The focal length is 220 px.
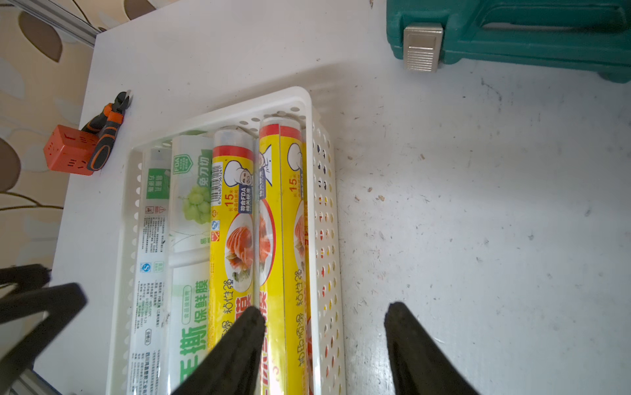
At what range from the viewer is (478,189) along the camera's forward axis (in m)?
0.20

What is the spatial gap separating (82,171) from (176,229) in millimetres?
387

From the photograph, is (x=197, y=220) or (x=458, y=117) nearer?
(x=458, y=117)

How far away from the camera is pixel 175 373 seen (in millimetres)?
207

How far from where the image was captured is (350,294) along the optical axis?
0.23 meters

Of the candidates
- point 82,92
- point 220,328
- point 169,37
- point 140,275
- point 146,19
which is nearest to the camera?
point 220,328

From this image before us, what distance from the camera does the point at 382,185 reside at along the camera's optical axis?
0.23 meters

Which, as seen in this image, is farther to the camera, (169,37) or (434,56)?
(169,37)

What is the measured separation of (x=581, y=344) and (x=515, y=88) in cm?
19.5

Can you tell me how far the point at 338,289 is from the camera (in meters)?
0.22

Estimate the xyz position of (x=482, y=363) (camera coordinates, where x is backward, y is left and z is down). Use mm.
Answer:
(-183, -136, 132)

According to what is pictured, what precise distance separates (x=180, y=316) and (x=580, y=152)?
0.38m

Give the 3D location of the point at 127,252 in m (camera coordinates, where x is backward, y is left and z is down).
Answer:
(-0.264, 0.230, 0.065)

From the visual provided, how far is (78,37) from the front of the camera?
21.34 inches

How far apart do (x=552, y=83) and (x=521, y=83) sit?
21 mm

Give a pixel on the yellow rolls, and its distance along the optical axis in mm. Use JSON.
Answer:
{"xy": [232, 222], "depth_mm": 211}

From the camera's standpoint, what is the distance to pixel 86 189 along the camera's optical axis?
1.469 ft

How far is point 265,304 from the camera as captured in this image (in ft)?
0.60
